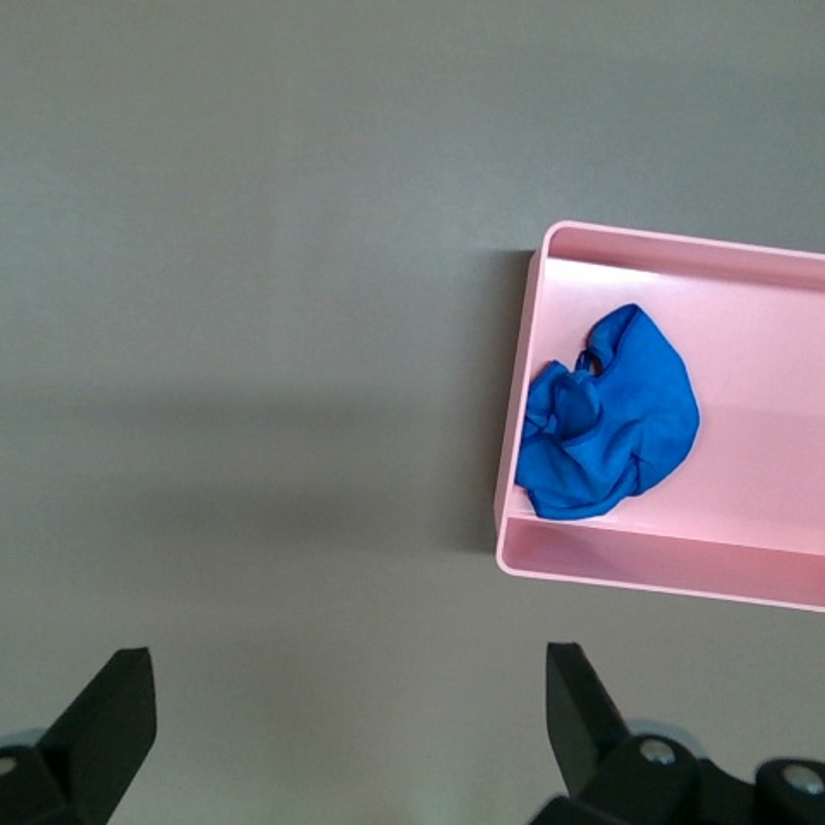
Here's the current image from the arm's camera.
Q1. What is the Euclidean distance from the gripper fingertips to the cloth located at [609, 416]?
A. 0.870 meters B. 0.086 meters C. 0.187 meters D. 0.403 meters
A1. D

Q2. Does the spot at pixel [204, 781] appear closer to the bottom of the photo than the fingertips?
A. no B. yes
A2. B

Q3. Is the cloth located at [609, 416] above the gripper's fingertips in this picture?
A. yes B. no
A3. A

